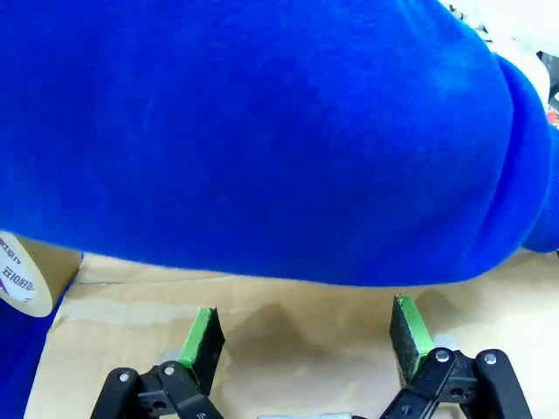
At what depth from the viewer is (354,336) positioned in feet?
0.506

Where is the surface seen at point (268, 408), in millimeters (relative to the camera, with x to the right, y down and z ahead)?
(-5, 93, 133)

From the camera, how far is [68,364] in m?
0.157

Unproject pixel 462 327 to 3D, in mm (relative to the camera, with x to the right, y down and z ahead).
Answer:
(87, 54, 127)

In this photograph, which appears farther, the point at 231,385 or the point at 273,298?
the point at 273,298

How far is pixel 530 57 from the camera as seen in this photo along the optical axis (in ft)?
1.302

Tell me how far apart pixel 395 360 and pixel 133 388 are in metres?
0.107

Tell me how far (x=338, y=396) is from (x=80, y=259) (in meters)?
0.223

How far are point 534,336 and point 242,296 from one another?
167mm

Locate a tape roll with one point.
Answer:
(17, 279)

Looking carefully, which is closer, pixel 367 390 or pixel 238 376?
pixel 367 390

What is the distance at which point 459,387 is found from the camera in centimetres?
7.6

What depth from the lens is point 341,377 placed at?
137 millimetres

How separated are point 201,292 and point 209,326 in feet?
0.217

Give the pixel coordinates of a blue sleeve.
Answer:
(262, 132)

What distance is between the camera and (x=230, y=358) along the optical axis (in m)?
0.155

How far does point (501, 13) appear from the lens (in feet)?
1.303

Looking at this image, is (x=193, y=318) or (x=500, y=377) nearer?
(x=500, y=377)

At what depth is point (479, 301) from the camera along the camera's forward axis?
0.443 ft
